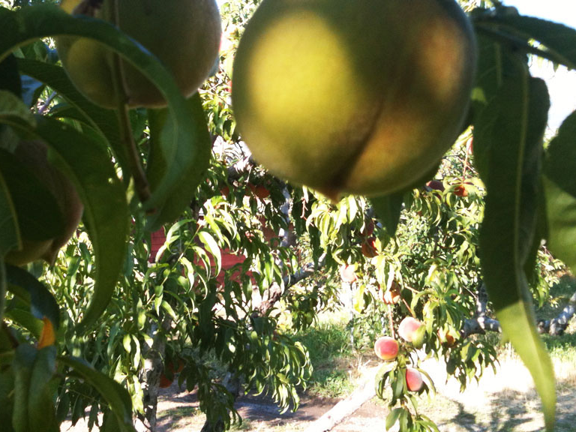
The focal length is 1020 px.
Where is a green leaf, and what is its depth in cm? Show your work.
Position in the image: (517, 219)
Edges: (508, 78), (547, 428)
Apparent size = sqrt((547 - 508)^2 + (428 - 78)^2) = 352 px
Actual size: about 12.5 cm
Distance = focal length * actual size / apparent size = 1020 * 12.5 / 352 = 36.2 cm
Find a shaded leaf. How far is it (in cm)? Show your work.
Position in the image: (96, 206)
Edges: (75, 129), (106, 307)
Apparent size = sqrt((106 - 75)^2 + (307 - 129)^2) = 181 px
Actual size: about 7.4 cm
Distance = focal length * actual size / apparent size = 1020 * 7.4 / 181 = 41.7 cm
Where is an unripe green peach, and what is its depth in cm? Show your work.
Position in the image: (61, 199)
Edges: (42, 142), (49, 262)
Apparent size = sqrt((49 - 42)^2 + (262 - 142)^2) = 120 px
Actual size: about 5.5 cm
Distance = focal length * actual size / apparent size = 1020 * 5.5 / 120 = 46.8 cm
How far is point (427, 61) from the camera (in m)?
0.331
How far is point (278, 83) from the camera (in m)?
0.329
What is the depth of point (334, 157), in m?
0.335
